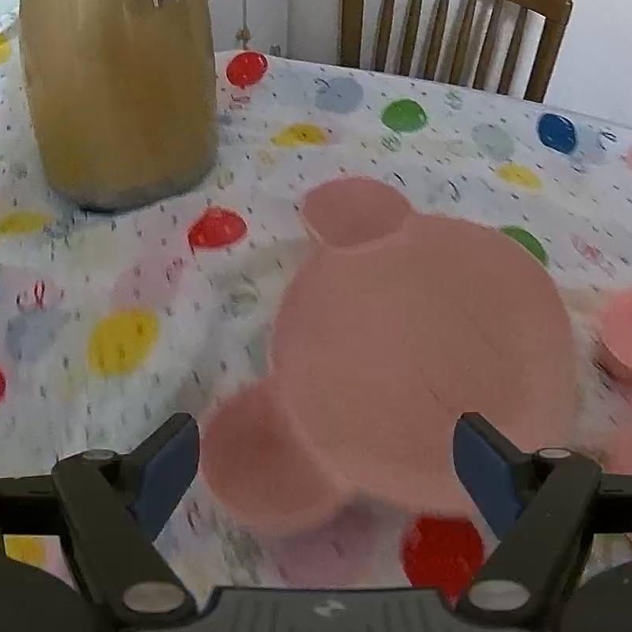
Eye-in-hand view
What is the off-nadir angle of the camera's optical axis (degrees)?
40

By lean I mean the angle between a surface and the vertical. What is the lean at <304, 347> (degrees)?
58

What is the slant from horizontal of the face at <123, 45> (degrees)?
89

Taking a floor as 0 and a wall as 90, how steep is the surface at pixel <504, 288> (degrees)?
32

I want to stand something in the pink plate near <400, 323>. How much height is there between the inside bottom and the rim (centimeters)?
2.5

